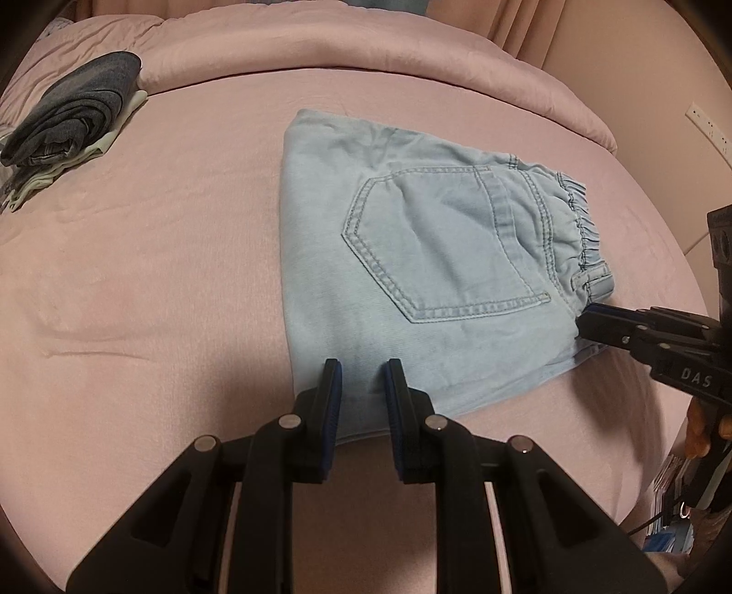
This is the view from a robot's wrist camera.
Check: pixel [430, 144] nearer than 9.9 cm to camera? Write 1 for yes and 0 for no.
0
Pixel [380, 492] vs pixel [449, 178]: is the first one farther from the camera? Write 1 for yes and 0 for no.
0
How much greater is the camera distance to pixel [540, 172] than to pixel [190, 400]?
6.5 cm.
Camera distance of pixel [298, 184]?
17.4 cm.
distance from camera to pixel [189, 283]?
14.7 cm.
Please estimate how far pixel [380, 492] lies from pixel [540, 172].
24.8 cm.
